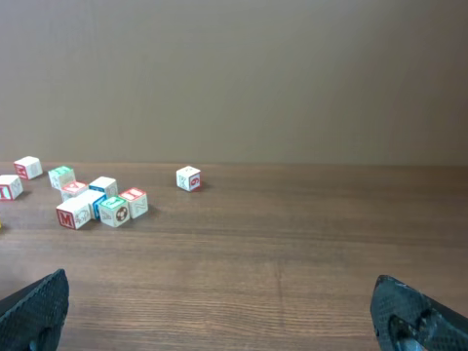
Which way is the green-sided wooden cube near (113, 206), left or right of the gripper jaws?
With the gripper as reference, the green-sided wooden cube near (113, 206) sits to the left.
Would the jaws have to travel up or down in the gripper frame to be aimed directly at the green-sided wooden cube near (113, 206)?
For pointing at the green-sided wooden cube near (113, 206), the required vertical shift in gripper coordinates is down.
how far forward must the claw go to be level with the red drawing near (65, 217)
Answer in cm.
In the gripper's forward direction, the gap from the tips to the red drawing near (65, 217) measures 29 cm.
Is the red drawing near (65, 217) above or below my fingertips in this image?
In the image, the red drawing near (65, 217) is above the fingertips.
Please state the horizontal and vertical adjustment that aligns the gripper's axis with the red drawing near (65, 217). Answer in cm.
Aligning the claw with the red drawing near (65, 217) in the tool frame takes 21 cm left and 16 cm down.
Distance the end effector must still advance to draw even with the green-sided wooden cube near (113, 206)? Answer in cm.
The axial distance from the jaws to the green-sided wooden cube near (113, 206) is 30 cm.
